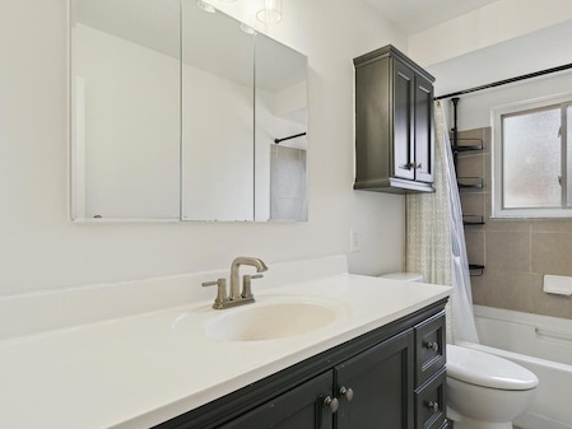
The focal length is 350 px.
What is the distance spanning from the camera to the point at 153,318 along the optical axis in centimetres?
102

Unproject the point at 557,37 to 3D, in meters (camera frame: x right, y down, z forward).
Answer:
(1.57, -1.02, 1.96)

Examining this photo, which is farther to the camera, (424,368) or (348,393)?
(424,368)

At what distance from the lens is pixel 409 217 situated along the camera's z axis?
235 cm

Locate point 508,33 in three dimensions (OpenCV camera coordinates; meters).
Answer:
(1.30, -1.05, 1.99)

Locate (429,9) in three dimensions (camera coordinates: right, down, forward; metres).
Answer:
(0.90, -1.28, 2.14)

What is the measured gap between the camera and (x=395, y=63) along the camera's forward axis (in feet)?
6.02

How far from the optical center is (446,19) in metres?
2.23

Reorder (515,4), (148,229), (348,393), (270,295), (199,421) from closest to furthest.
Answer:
(199,421)
(348,393)
(148,229)
(270,295)
(515,4)

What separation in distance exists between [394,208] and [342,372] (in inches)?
62.2

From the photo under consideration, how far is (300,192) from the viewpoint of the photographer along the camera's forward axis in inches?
63.7

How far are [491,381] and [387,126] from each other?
1.31 m

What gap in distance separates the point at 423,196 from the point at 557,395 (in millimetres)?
1296

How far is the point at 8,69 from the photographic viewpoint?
0.87m

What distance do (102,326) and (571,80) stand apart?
10.7 ft

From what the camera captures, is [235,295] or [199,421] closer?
[199,421]

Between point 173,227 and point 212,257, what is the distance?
0.19 m

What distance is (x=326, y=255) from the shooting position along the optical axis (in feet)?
5.80

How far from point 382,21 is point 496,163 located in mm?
1515

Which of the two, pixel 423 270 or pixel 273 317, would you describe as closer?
pixel 273 317

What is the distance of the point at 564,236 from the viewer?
8.10 feet

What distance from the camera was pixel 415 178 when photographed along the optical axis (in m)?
1.99

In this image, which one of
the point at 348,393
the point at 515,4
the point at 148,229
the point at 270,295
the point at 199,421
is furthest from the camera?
the point at 515,4
